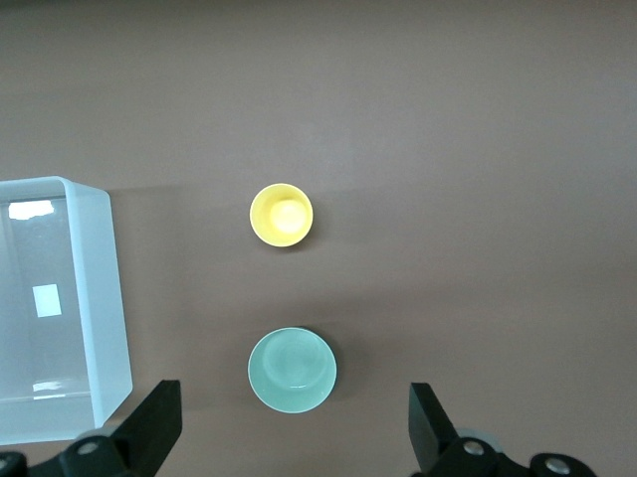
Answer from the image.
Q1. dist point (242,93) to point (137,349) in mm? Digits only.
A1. 401

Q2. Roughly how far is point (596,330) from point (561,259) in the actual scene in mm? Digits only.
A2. 116

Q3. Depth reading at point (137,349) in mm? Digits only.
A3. 567

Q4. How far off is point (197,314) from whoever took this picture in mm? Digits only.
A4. 561

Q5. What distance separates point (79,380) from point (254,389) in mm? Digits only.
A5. 273

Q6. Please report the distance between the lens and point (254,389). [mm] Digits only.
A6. 529

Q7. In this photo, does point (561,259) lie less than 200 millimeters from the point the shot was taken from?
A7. No

